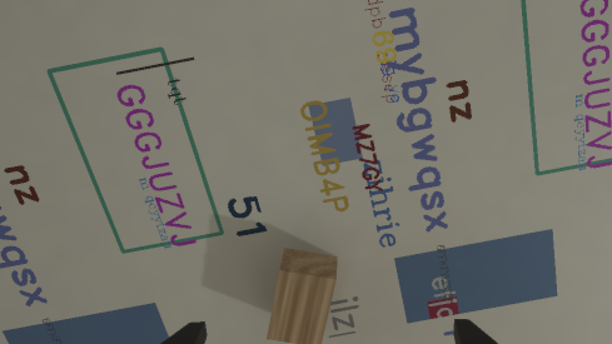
Operator: I need to know whether the block is less than 2.1 inches from the hand's fingertips. Answer in JSON.
Robot: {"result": false}
Operator: I need to know whether the spot at <353, 3> is less than 4 inches from the hand's fingertips. Answer in JSON.
Robot: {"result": false}
